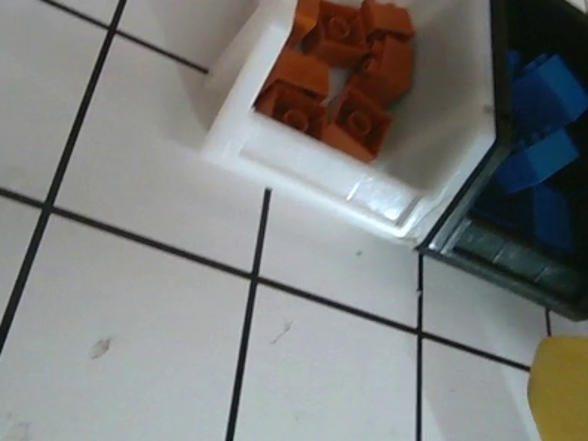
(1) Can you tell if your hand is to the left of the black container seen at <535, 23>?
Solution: Yes.
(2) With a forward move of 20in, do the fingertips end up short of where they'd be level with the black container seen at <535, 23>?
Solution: No.
